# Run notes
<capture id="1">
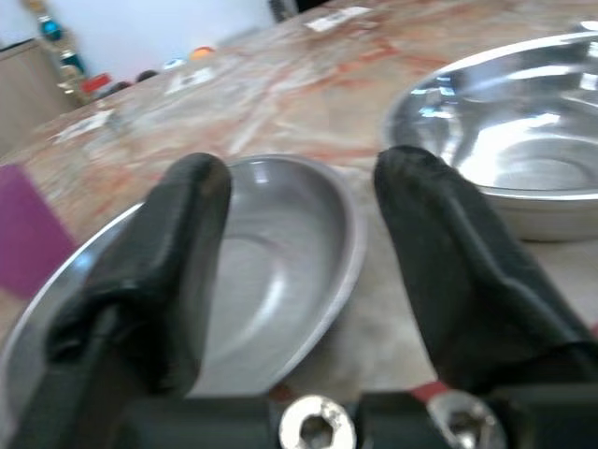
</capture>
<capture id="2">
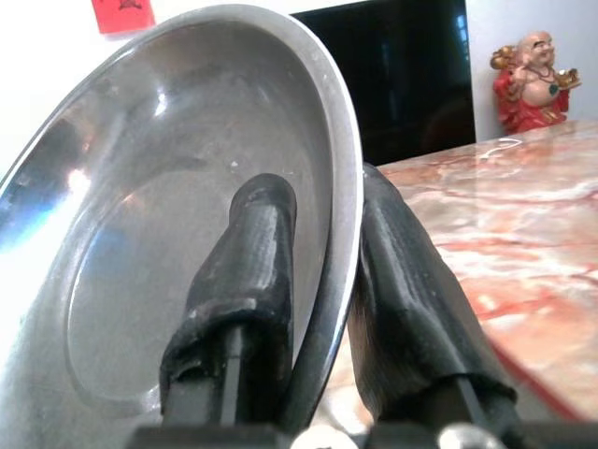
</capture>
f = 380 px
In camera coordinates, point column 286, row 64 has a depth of 11.3 cm.
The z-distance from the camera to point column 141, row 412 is 12.0 cm.
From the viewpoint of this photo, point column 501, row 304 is 33.0 cm away.
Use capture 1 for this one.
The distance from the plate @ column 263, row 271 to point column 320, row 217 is 4.1 cm.
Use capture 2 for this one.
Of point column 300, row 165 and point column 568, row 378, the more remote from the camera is point column 568, row 378.
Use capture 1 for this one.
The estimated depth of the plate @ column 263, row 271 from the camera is 19.5 cm.
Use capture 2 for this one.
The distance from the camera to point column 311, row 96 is 9.9 cm.
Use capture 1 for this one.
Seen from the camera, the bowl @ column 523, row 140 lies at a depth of 19.7 cm.
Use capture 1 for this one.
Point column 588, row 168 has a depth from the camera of 17.5 cm.
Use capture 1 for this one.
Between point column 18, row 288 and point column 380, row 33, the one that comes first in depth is point column 18, row 288.
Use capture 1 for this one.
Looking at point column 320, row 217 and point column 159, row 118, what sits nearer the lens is point column 320, row 217.
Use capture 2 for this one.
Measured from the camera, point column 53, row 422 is 13.5 cm away.
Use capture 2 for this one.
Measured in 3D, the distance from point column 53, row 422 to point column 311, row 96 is 14.6 cm.
